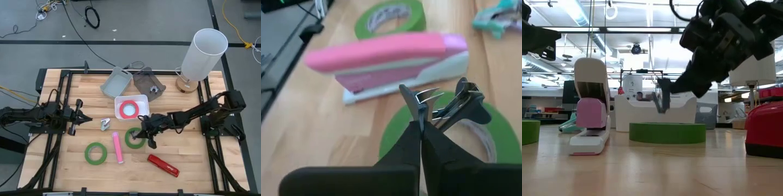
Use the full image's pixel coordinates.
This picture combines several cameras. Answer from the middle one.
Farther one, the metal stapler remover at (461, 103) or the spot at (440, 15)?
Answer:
the spot at (440, 15)
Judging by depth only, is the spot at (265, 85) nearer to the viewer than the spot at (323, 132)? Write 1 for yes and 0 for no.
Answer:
0
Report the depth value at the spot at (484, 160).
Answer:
roughly 152 mm
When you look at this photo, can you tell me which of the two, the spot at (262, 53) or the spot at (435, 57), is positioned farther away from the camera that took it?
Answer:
the spot at (262, 53)
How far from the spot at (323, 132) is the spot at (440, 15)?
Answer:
roughly 257 mm
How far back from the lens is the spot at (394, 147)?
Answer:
roughly 72 mm
